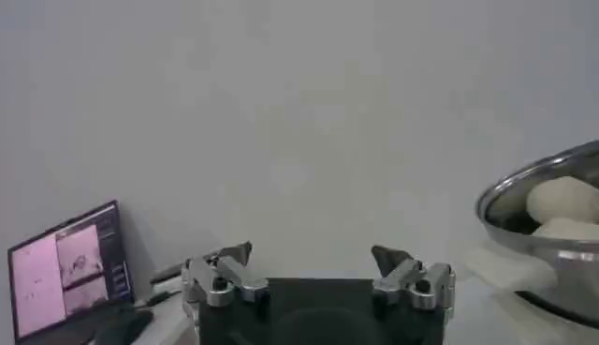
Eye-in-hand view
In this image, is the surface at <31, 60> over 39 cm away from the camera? yes
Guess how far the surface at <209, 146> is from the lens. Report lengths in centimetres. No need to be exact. 72 cm
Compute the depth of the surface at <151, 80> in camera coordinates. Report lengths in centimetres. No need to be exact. 73 cm
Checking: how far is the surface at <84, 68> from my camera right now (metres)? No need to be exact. 0.77 m
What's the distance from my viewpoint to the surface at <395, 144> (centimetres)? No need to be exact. 63 cm
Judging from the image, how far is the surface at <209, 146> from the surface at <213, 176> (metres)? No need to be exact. 0.07 m
